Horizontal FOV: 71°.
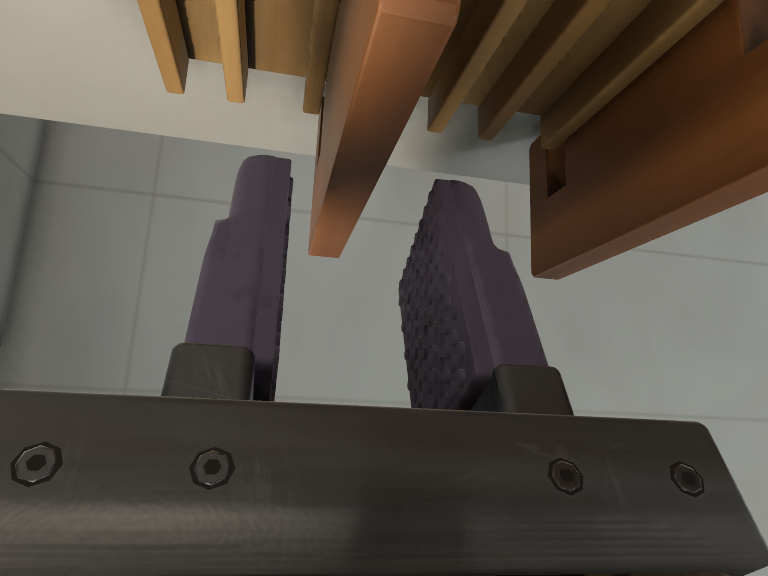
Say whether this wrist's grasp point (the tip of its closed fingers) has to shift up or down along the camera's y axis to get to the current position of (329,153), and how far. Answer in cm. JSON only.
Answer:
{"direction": "up", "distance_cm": 2.2}

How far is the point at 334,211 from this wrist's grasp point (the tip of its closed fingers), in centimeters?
2.7

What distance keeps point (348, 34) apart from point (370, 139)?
2.5cm

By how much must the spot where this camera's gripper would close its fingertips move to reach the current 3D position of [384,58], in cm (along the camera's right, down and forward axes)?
(0.8, -2.3, -4.4)

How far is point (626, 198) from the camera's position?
16.4 cm

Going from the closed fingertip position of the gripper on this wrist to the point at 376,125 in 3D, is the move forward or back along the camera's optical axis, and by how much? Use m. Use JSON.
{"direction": "back", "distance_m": 0.024}

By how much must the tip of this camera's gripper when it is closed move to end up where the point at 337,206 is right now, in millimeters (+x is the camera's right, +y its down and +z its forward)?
(-5, -9, 21)

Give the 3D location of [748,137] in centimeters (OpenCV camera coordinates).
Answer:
(8.3, -3.4, 12.3)

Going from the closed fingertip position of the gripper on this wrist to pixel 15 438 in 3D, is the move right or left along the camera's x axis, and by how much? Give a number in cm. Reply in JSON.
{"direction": "left", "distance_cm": 3.2}

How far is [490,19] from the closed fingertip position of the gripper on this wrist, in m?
0.069

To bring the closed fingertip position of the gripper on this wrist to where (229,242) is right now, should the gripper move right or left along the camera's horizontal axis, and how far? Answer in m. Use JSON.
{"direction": "left", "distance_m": 0.019}

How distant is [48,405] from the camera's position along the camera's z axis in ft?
0.199

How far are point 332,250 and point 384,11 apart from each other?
0.123 metres

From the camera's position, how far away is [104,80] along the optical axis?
215mm

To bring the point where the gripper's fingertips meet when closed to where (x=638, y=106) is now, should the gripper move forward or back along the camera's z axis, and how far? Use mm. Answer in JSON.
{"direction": "forward", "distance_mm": 32}

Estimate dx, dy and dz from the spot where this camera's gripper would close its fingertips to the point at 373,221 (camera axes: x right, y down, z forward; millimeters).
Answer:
(-10, -100, 785)

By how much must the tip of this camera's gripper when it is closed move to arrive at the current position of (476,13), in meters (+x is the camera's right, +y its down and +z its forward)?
(0.035, -0.066, 0.024)

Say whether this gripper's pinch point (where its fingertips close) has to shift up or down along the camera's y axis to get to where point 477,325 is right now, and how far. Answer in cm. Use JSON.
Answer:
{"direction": "down", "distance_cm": 2.0}

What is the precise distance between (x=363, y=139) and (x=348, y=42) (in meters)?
0.022

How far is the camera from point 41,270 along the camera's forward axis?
79.0 centimetres
